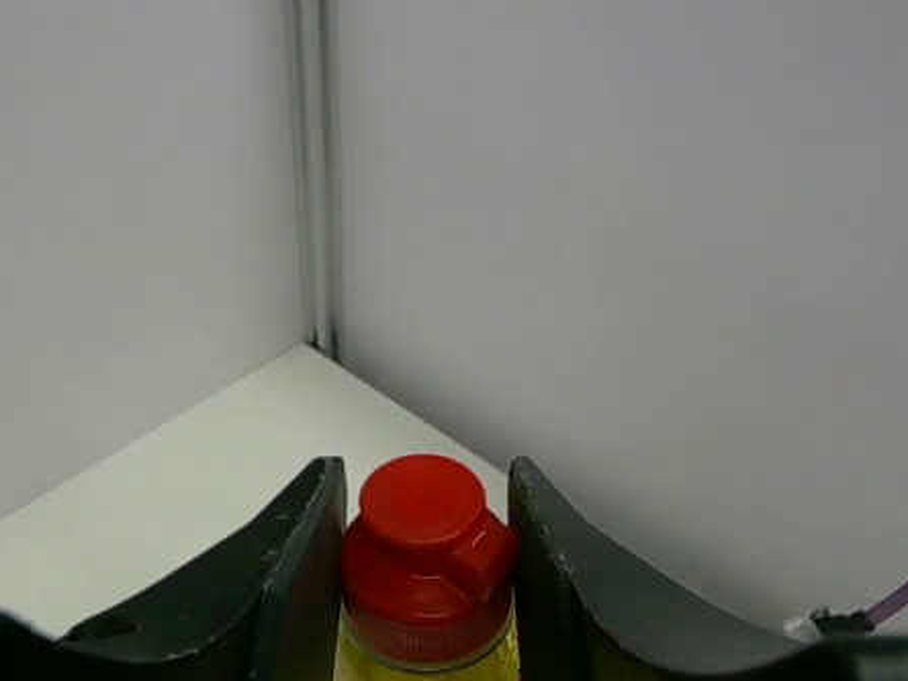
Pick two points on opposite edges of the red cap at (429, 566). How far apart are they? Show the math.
Physical size ≈ 3.3 cm
Edge pixels: (429, 455), (429, 663)
Apparent size = 663 - 455 = 208 px
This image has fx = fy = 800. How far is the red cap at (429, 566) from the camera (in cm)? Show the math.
Distance = focal length × physical size / apparent size = 800 × 3.3 / 208 = 12.7 cm
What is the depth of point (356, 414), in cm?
78.3
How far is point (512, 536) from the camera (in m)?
0.13
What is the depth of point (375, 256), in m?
0.76
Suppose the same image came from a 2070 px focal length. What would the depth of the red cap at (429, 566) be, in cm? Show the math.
Distance = focal length × physical size / apparent size = 2070 × 3.3 / 208 = 32.8 cm
